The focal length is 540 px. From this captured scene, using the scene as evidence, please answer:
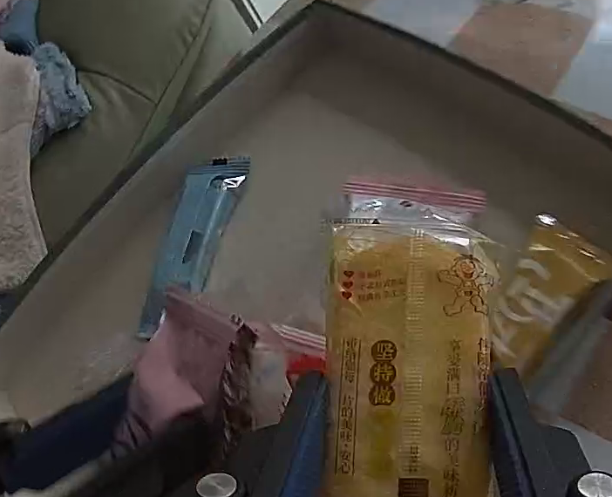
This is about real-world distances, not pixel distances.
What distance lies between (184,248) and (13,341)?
0.391 feet

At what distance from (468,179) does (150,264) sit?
0.520ft

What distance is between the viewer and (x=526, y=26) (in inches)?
9.60

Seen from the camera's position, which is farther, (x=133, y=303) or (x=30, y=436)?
(x=133, y=303)

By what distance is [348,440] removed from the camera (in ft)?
0.362

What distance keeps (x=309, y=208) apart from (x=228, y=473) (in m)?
0.167

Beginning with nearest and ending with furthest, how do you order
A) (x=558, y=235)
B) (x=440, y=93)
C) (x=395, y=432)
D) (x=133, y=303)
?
(x=395, y=432)
(x=558, y=235)
(x=440, y=93)
(x=133, y=303)

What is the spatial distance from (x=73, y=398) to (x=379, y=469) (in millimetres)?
197

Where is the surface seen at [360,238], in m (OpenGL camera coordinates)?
(0.013, 0.002, -0.130)

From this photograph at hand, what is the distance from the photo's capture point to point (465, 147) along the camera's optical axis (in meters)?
0.222

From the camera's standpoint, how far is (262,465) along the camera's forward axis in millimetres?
87

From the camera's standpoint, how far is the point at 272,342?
0.640 ft

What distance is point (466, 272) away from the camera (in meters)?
0.117

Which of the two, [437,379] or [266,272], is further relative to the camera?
[266,272]

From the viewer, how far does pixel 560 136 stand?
183mm

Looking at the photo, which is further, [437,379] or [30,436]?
[30,436]

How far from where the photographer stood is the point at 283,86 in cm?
28.1

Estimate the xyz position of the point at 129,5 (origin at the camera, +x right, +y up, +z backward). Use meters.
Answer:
(-0.226, 0.289, -0.586)

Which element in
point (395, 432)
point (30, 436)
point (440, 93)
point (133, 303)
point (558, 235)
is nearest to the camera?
point (395, 432)

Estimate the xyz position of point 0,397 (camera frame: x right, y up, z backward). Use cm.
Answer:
(-17.8, -8.2, -26.3)

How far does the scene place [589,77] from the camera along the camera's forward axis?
0.215 metres

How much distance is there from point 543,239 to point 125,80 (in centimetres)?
52.8

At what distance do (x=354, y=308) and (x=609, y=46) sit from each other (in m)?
0.200
